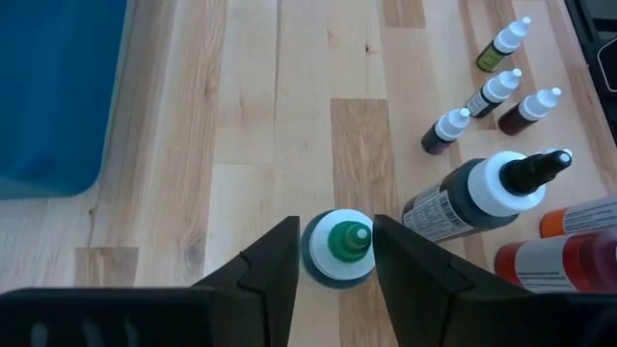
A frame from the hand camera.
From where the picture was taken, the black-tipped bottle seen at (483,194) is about 5.3 inches away.
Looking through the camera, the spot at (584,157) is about 9.7 inches away.
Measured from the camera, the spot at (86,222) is 8.2 inches away.
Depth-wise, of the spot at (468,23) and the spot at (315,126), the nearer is the spot at (315,126).
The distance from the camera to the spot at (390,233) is 3.4 inches.
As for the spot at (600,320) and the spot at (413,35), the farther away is the spot at (413,35).
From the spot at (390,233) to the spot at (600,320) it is 2.1 inches.
